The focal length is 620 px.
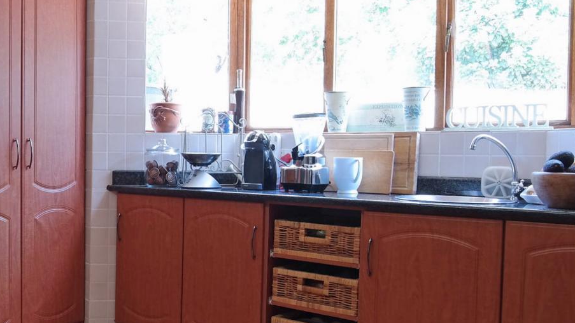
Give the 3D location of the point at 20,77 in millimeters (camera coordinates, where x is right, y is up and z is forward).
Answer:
(-1301, 410, 2905)

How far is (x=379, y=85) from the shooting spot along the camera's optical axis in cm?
330

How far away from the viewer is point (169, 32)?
367 centimetres

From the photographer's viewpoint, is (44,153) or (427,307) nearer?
(427,307)

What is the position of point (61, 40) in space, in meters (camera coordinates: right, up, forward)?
(-1.17, 0.63, 3.11)

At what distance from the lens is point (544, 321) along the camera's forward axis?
2.12 metres

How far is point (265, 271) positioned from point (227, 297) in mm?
251

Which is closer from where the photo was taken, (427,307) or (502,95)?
(427,307)

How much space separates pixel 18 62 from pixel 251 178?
1.28 meters

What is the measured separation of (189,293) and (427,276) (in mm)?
1178

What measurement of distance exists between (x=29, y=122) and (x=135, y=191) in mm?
627

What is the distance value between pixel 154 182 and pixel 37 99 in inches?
28.8

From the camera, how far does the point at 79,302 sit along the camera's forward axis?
10.7ft

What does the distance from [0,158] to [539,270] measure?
2.30 meters

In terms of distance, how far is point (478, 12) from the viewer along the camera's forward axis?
3.06 metres

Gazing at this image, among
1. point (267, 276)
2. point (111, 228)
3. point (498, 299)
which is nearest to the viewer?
point (498, 299)

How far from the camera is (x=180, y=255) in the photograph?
9.77 feet

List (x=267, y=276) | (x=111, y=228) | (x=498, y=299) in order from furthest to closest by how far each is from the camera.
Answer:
(x=111, y=228)
(x=267, y=276)
(x=498, y=299)

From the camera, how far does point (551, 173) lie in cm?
220

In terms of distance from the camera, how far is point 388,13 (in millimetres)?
3293

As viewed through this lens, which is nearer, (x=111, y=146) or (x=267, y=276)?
(x=267, y=276)

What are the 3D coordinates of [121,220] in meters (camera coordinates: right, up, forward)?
(-0.88, -0.31, 3.21)

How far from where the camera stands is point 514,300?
7.10 ft
